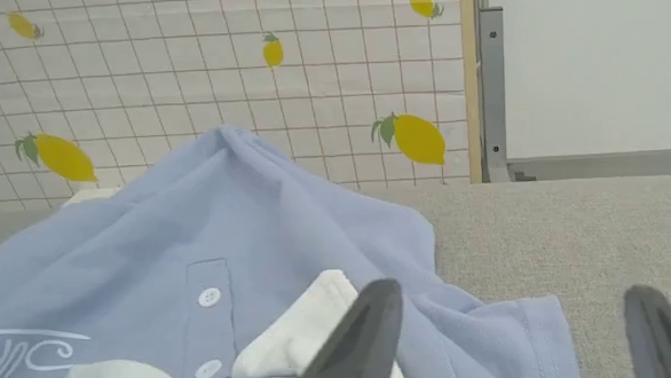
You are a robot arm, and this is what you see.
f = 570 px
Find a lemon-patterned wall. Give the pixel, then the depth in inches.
(104,8), 37.4 inches
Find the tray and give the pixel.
This photo doesn't show any tray.
